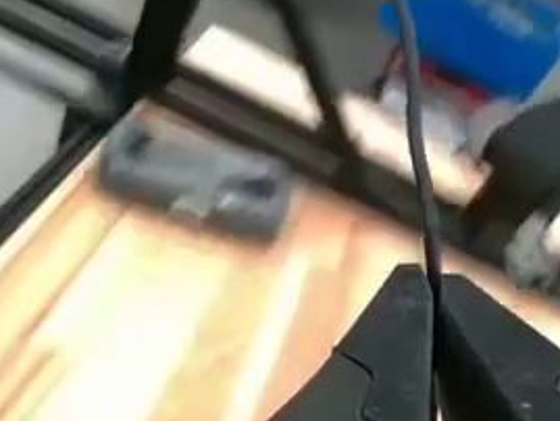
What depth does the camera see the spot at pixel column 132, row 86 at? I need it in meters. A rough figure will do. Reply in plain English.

0.64 meters from the camera.

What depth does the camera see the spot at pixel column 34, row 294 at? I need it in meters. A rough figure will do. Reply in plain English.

0.47 meters from the camera.

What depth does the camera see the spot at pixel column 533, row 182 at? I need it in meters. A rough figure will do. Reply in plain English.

0.58 meters from the camera.

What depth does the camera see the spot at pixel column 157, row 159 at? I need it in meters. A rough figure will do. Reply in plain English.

0.56 meters from the camera.

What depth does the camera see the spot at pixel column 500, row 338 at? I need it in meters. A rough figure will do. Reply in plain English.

0.08 meters from the camera.

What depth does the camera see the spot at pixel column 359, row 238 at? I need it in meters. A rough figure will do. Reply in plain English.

0.62 meters from the camera.

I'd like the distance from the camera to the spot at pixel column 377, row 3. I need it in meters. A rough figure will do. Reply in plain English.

The spot at pixel column 377, row 3 sits about 2.87 meters away.

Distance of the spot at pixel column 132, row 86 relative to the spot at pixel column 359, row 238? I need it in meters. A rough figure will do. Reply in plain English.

Straight line: 0.25 meters.

